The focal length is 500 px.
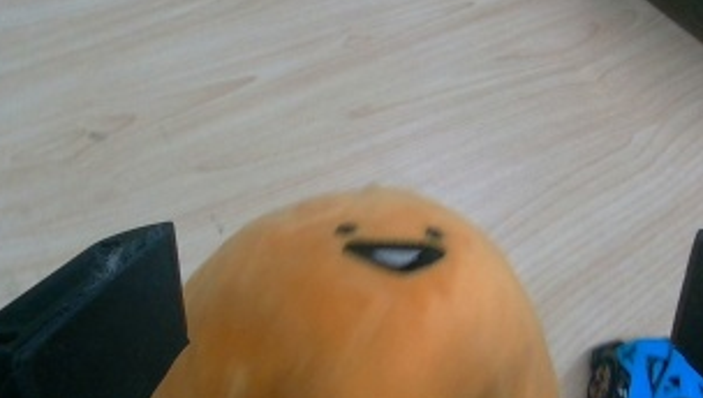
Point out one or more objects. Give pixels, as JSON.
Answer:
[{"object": "plush toy", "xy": [354, 355]}]

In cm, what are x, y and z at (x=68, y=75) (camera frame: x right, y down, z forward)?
(-16.3, -7.1, 30.4)

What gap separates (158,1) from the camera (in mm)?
350

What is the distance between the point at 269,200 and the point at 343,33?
0.470 ft

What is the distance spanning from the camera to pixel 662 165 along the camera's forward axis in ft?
0.966

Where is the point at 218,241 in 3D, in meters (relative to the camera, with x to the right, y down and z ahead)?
(-0.064, 0.021, 0.246)

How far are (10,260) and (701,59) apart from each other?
0.451 meters

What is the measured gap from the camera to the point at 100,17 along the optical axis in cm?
33.6

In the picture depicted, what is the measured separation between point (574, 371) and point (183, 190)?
20.8 cm

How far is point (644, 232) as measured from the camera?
0.264 meters

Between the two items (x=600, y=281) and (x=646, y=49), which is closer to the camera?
(x=600, y=281)

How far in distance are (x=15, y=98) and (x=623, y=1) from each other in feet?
1.404

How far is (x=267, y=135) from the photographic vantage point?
11.29 inches

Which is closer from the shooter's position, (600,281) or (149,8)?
(600,281)

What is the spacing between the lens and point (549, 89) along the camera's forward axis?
326 millimetres

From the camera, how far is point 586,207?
0.891ft

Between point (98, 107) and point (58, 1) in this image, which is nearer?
point (98, 107)

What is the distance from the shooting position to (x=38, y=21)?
32.9cm
